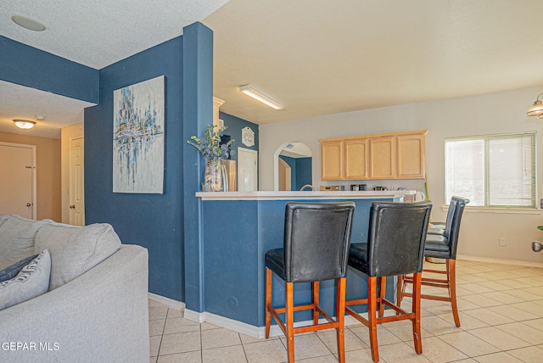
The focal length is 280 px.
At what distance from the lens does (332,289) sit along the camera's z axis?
236cm

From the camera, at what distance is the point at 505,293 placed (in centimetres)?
311

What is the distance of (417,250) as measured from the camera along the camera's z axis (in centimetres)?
198

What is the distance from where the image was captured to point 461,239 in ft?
15.6

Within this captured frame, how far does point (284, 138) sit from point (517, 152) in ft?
13.8

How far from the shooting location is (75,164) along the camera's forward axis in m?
4.39

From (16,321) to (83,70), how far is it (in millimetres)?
3348

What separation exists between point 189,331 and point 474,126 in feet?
17.1

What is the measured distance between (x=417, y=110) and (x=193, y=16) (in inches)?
169

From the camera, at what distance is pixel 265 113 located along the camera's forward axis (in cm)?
576

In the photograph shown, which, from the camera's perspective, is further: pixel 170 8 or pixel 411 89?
pixel 411 89

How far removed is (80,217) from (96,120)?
5.66 feet

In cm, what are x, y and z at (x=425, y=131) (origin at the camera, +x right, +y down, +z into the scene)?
(263, -86, 475)

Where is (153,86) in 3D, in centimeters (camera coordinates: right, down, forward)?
(-123, -98, 289)

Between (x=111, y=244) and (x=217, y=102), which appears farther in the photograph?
(x=217, y=102)

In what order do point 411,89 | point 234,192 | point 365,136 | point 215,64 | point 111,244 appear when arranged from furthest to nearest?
point 365,136
point 411,89
point 215,64
point 234,192
point 111,244

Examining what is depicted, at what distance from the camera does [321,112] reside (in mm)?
5746

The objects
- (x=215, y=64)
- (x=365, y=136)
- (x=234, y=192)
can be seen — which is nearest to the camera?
(x=234, y=192)

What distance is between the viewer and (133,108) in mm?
3066

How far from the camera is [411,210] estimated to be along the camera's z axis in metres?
1.89

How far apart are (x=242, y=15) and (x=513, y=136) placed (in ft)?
15.2

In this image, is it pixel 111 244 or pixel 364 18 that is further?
pixel 364 18

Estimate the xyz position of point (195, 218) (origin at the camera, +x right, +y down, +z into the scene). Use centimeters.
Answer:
(-67, 33, 246)
